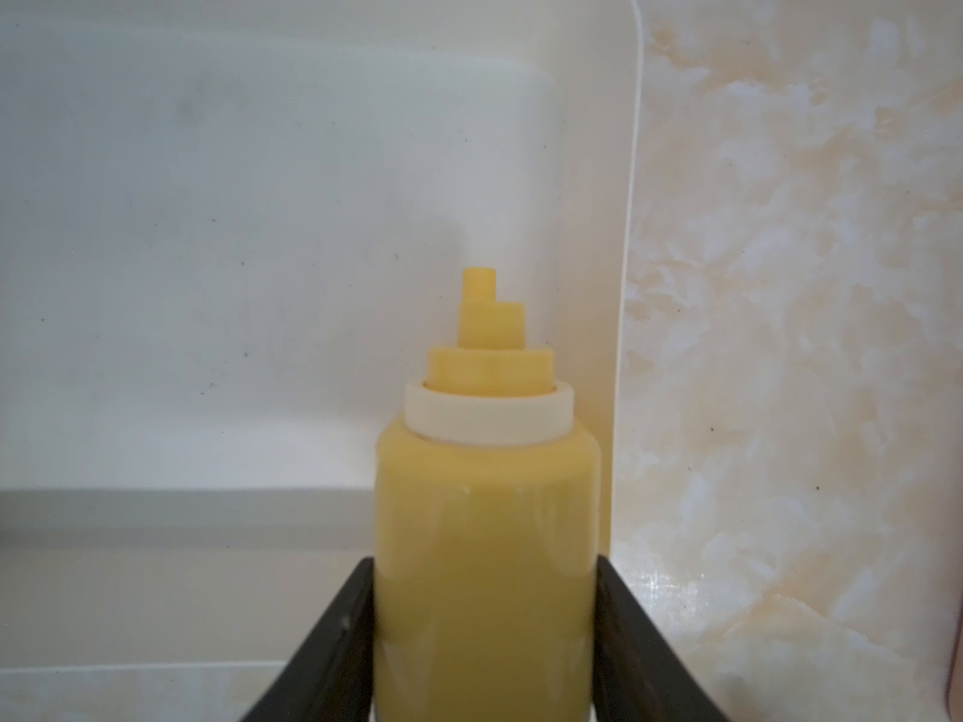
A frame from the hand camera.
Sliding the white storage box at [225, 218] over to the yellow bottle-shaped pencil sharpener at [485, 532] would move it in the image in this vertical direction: down.
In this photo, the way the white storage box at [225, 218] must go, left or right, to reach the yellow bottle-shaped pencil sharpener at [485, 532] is right.
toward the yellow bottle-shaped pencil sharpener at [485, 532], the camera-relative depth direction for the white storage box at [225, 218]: closer
